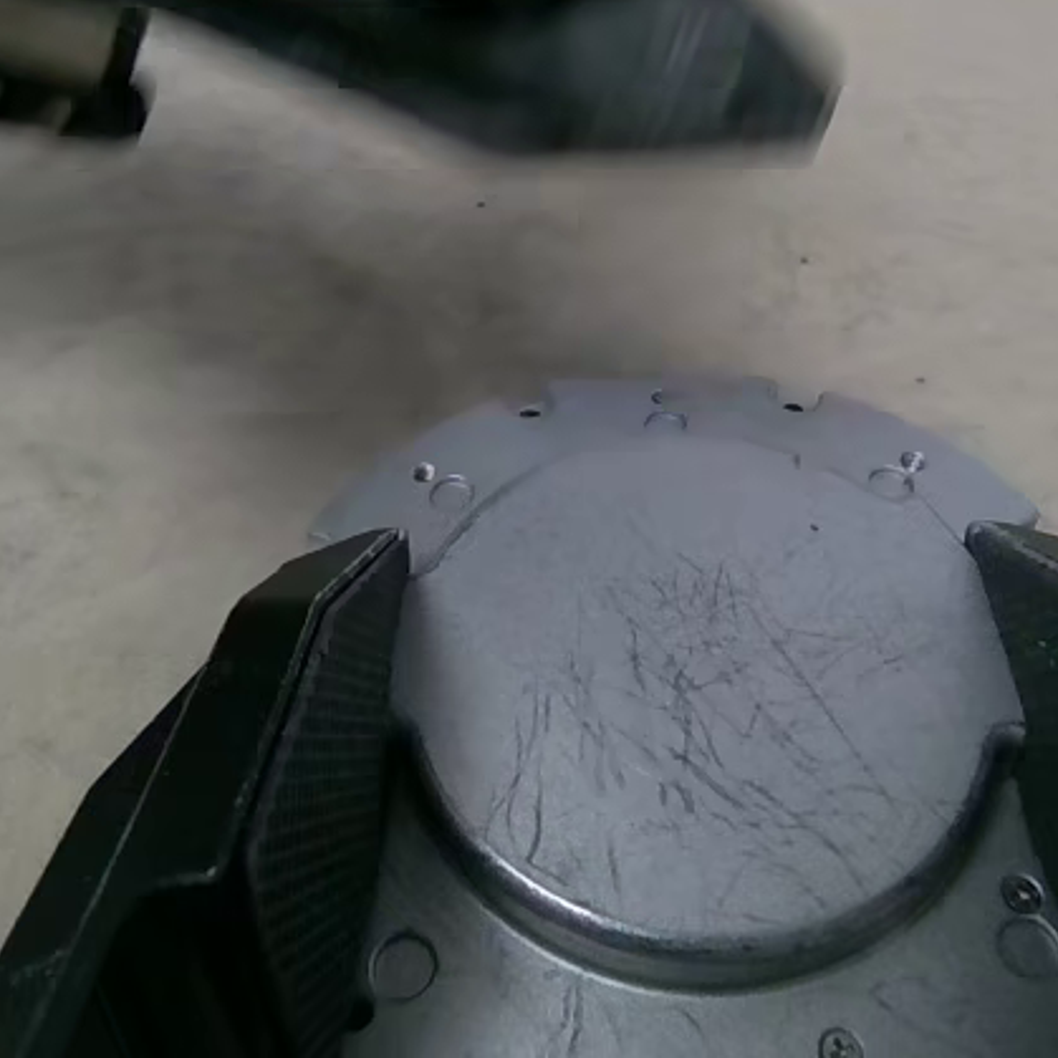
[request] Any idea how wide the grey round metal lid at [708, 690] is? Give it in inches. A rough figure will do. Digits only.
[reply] 2
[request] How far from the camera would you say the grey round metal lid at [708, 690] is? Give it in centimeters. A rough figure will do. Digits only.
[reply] 9
